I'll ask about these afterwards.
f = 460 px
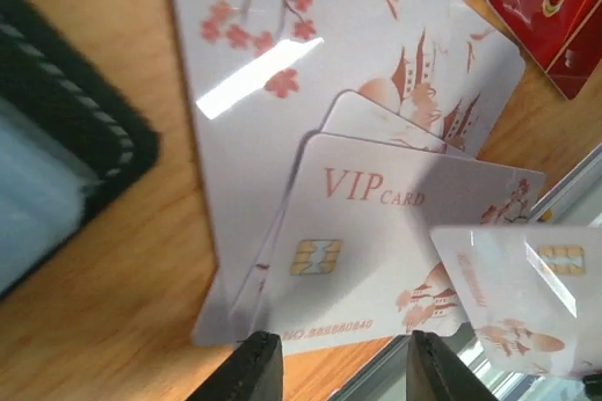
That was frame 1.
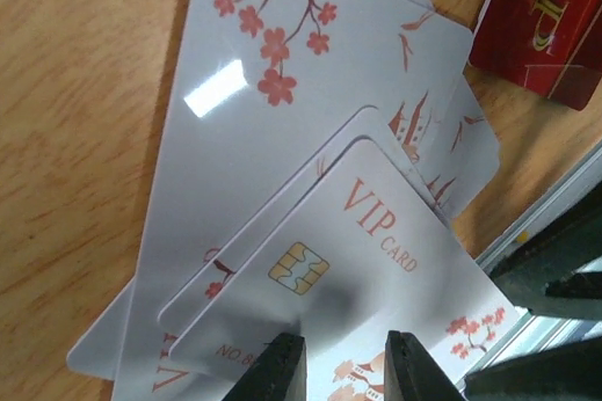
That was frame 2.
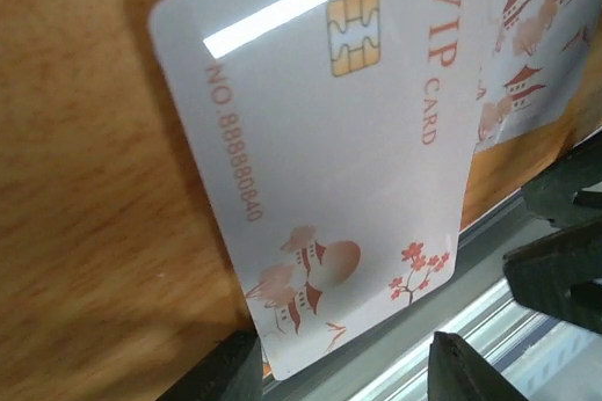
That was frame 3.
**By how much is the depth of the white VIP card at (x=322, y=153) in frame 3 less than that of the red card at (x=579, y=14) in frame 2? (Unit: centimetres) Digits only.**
2.8

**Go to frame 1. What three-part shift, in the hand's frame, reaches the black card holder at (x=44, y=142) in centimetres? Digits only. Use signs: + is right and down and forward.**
(-3.9, -5.3, -1.6)

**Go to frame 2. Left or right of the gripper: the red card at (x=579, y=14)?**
right

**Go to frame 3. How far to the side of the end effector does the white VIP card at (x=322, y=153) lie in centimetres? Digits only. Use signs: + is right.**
-0.4

